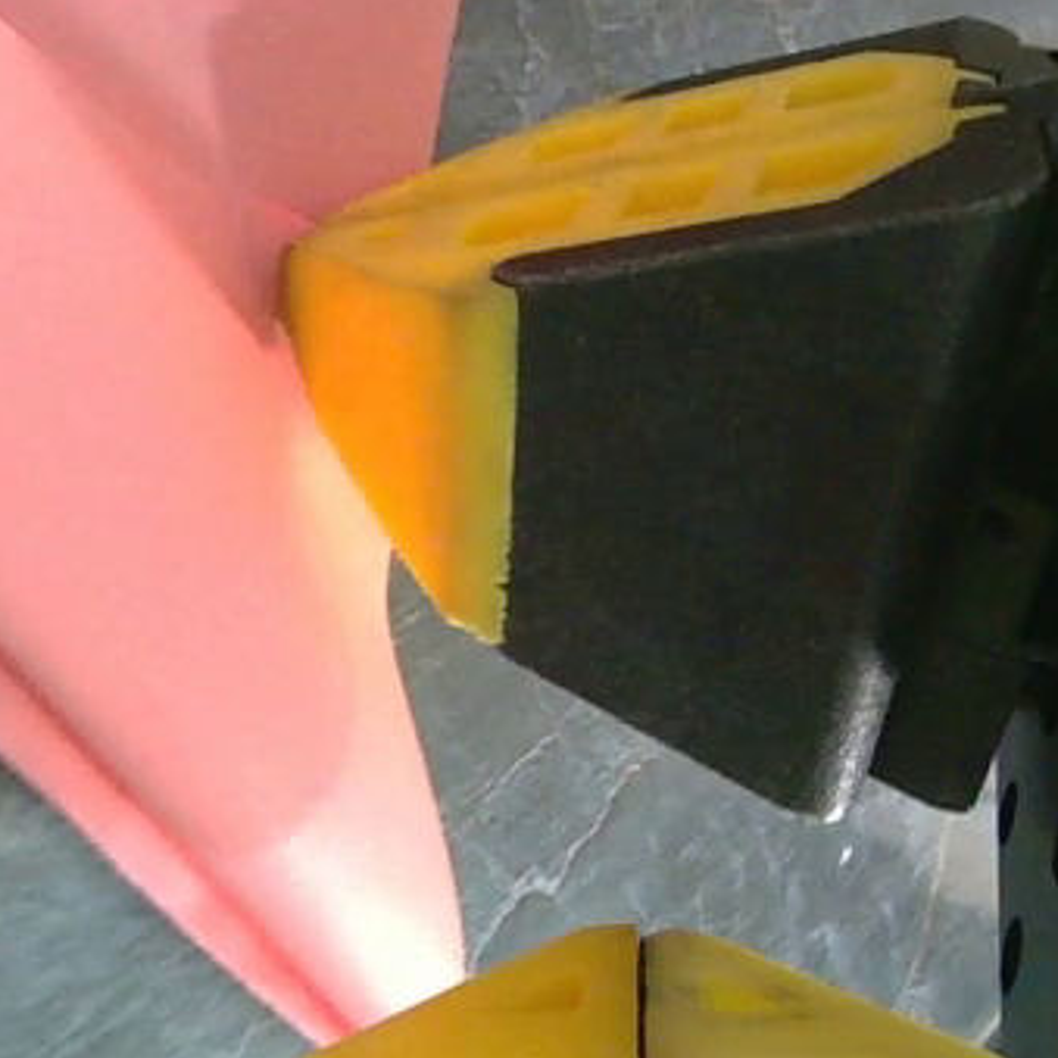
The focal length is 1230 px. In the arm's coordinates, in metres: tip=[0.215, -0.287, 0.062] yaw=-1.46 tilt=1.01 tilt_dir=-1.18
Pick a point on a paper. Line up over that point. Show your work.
Paper: at (23, 60)
Going straight down, the gripper lands at: (253, 841)
Offset right in the image ≈ -0.012 m
Offset up in the image ≈ 0.072 m
Image right, in the arm's axes = (cos(yaw), sin(yaw)) = (cos(-1.46), sin(-1.46)) = (0.111, -0.994)
Image up, in the arm's axes = (-sin(yaw), cos(yaw)) = (0.994, 0.111)
Move = offset right × image right + offset up × image up = -0.012 × (0.111, -0.994) + 0.072 × (0.994, 0.111) = (0.070, 0.020) m
New position = tip + move = (0.215, -0.287) + (0.070, 0.020) = (0.285, -0.267) m
Distance to move = √(0.070² + 0.020²) = 0.073 m
Already lined up (within 0.02 m)? 0.073 ≥ 0.02, so no
